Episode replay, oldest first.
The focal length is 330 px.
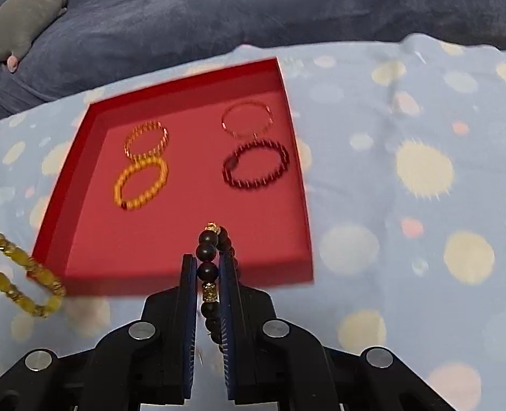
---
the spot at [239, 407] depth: 203 mm
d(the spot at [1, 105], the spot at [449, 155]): 1295 mm
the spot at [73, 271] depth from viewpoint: 294 mm
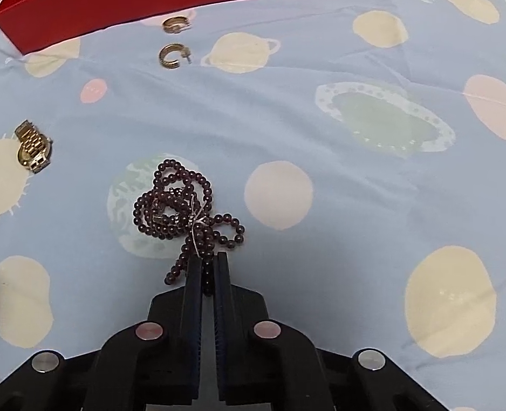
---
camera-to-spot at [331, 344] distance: 119 mm
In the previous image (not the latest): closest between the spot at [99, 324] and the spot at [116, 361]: the spot at [116, 361]
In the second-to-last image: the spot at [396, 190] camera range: 273 mm
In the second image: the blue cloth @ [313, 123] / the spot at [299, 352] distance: 110 mm
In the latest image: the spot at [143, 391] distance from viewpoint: 66 mm
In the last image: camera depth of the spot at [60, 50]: 201 mm
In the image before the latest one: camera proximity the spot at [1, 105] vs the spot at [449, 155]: the spot at [449, 155]
